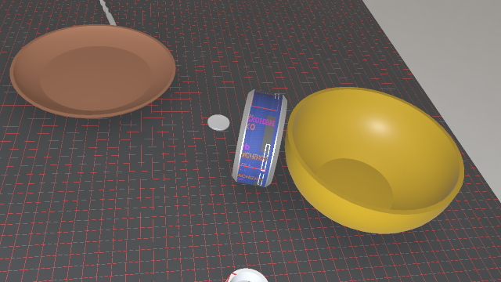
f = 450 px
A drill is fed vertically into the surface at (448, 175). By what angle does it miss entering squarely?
About 82 degrees.
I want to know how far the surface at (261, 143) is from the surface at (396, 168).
About 161 mm.
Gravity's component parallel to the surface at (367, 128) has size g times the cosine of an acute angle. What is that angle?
About 35 degrees.
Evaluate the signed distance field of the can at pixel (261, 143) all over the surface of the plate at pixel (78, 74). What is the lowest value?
About 95 mm.
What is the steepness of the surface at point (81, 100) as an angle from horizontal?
About 0 degrees.
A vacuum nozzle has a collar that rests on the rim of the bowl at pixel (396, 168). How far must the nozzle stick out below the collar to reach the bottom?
About 62 mm.
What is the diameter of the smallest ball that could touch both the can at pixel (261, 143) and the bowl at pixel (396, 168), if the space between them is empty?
About 4 mm.
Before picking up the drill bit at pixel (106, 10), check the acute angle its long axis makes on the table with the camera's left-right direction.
About 64 degrees.
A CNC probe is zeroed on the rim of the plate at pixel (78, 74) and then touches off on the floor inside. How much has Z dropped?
About 14 mm.
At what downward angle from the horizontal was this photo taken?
About 44 degrees.
